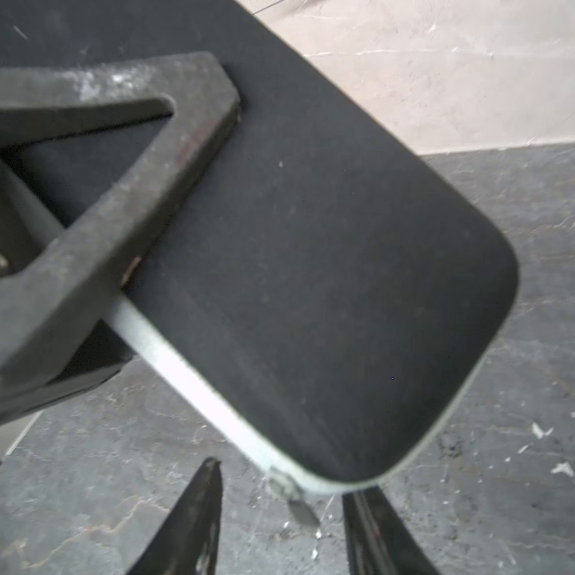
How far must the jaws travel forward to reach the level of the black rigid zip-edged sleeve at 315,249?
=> Along the tool axis, the black rigid zip-edged sleeve at 315,249 sits beyond the tool tip by 1.4 cm.
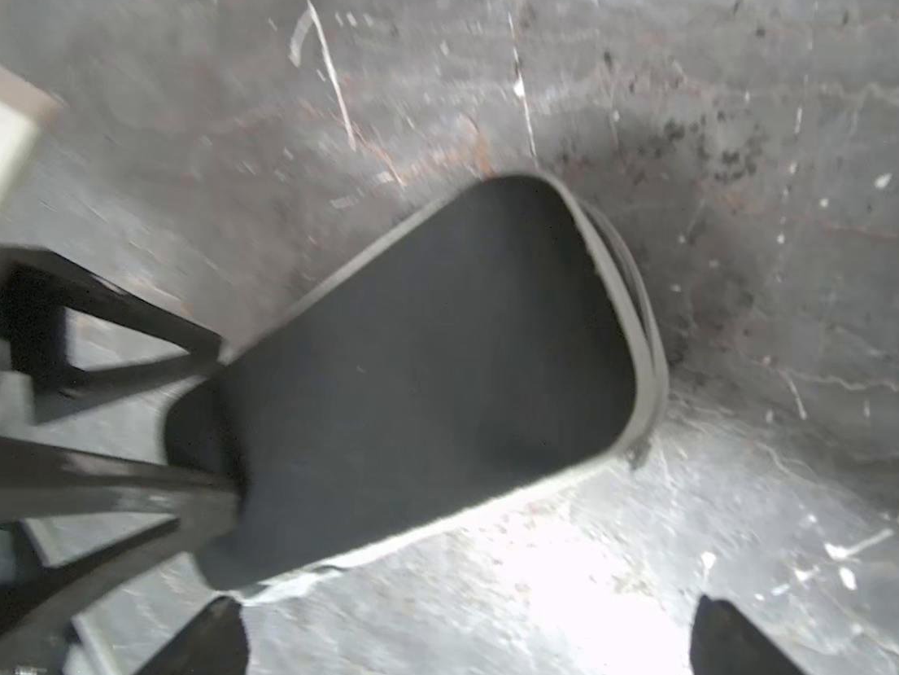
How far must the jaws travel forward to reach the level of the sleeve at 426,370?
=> Along the tool axis, the sleeve at 426,370 sits beyond the tool tip by 5.6 cm.
